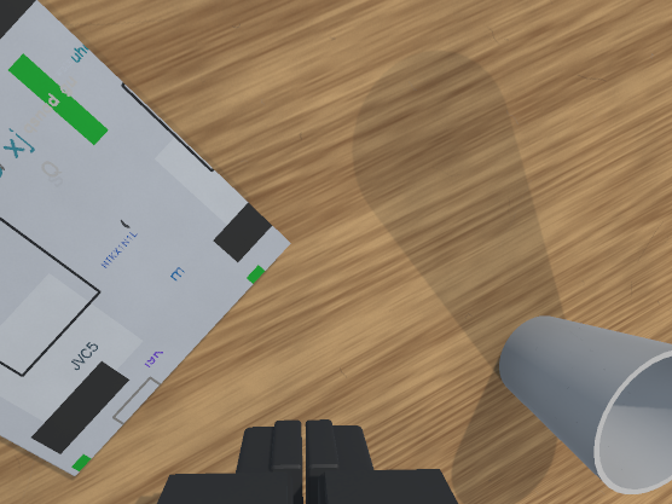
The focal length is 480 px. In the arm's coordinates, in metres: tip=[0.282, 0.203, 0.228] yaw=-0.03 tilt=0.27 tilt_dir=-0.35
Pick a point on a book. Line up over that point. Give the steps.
Book: at (61, 233)
Spot straight below the gripper: (233, 307)
Error right in the image ≈ -0.070 m
Error up in the image ≈ 0.042 m
Image right, in the arm's axes = (cos(yaw), sin(yaw)) = (cos(-0.03), sin(-0.03)) = (1.000, -0.030)
Image up, in the arm's axes = (-sin(yaw), cos(yaw)) = (0.030, 1.000)
Move = error right × image right + error up × image up = -0.070 × (1.000, -0.030) + 0.042 × (0.030, 1.000) = (-0.069, 0.044) m
Goal = tip + move = (0.282, 0.203) + (-0.069, 0.044) = (0.213, 0.247) m
Distance to move = √((-0.069)² + 0.044²) = 0.082 m
Lined up before the move (within 0.02 m)? 0.082 ≥ 0.02, so no
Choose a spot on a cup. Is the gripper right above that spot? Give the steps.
Cup: at (586, 387)
Spot straight below the gripper: (233, 307)
Error right in the image ≈ 0.156 m
Error up in the image ≈ -0.032 m
Image right, in the arm's axes = (cos(yaw), sin(yaw)) = (cos(-0.03), sin(-0.03)) = (1.000, -0.030)
Image up, in the arm's axes = (-sin(yaw), cos(yaw)) = (0.030, 1.000)
Move = error right × image right + error up × image up = 0.156 × (1.000, -0.030) + (-0.032) × (0.030, 1.000) = (0.155, -0.037) m
Goal = tip + move = (0.282, 0.203) + (0.155, -0.037) = (0.437, 0.166) m
Distance to move = √(0.155² + (-0.037)²) = 0.159 m
Lined up (within 0.02 m)? 0.159 ≥ 0.02, so no
